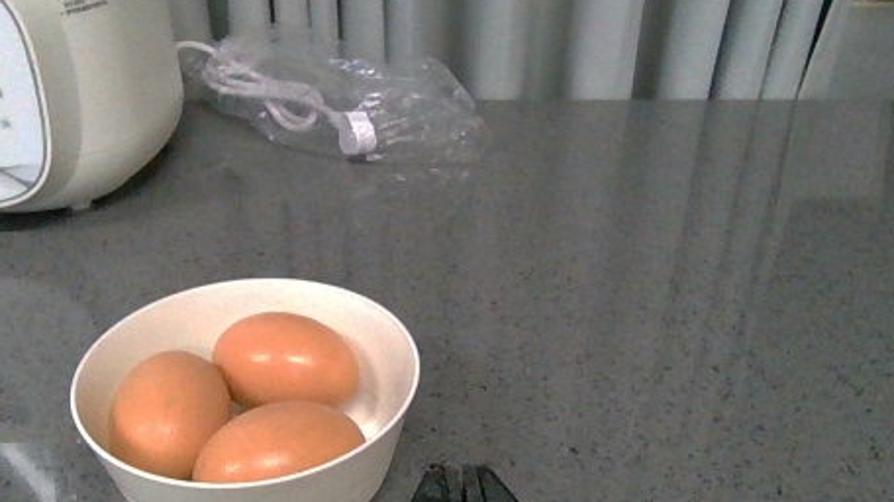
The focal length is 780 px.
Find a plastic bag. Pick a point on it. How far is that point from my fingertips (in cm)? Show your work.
Where the fingertips would meet: at (437, 487), depth: about 10.0 cm
Plastic bag: at (310, 97), depth: about 58.9 cm
Ahead = object depth - fingertip depth = 58.9 - 10.0 = 48.9 cm
Right of the fingertips: about -5.8 cm
Down from the fingertips: about -18.5 cm
Distance = sqrt(ahead^2 + right^2 + down^2) = sqrt(48.9^2 + (-5.8)^2 + (-18.5)^2) = 52.6 cm
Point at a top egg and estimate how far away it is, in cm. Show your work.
Pixel: (277, 355)
Edges: (214, 360), (355, 357)
Size in the image = sqrt((355 - 214)^2 + (360 - 357)^2) = 141 px
Actual size: about 5.2 cm
Distance from the camera = focal length * actual size / size in the image = 780 * 5.2 / 141 = 28.8 cm
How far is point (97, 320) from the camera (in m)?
0.38
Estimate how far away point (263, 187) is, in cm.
52.2
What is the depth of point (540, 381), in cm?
33.6
